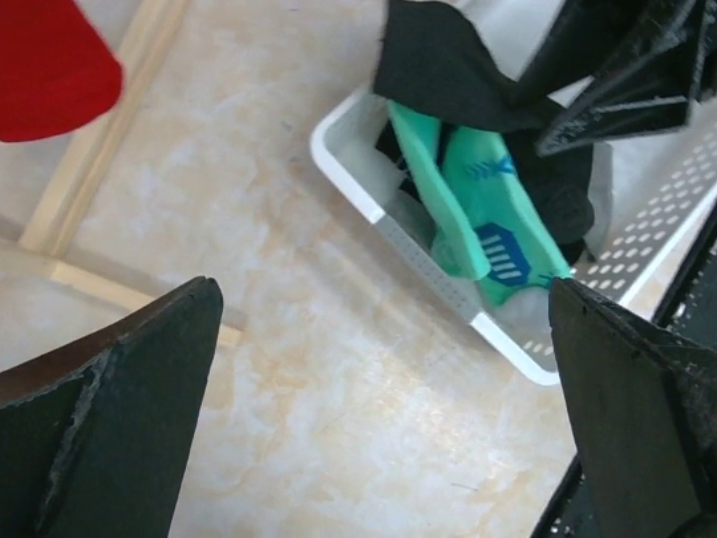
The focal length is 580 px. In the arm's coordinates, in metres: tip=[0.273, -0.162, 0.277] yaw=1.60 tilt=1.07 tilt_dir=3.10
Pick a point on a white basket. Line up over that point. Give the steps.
White basket: at (672, 169)
Where the gripper would land: (339, 318)
Offset right in the image ≈ 0.257 m
Offset up in the image ≈ 0.115 m
Image right, in the arm's axes = (cos(yaw), sin(yaw)) = (cos(1.60), sin(1.60)) = (-0.029, 1.000)
Image up, in the arm's axes = (-sin(yaw), cos(yaw)) = (-1.000, -0.029)
Move = offset right × image right + offset up × image up = 0.257 × (-0.029, 1.000) + 0.115 × (-1.000, -0.029) = (-0.122, 0.254) m
New position = tip + move = (0.273, -0.162) + (-0.122, 0.254) = (0.151, 0.092) m
Length of the move = √((-0.122)² + 0.254²) = 0.282 m
Lined up to begin with (within 0.02 m)? 0.282 ≥ 0.02, so no
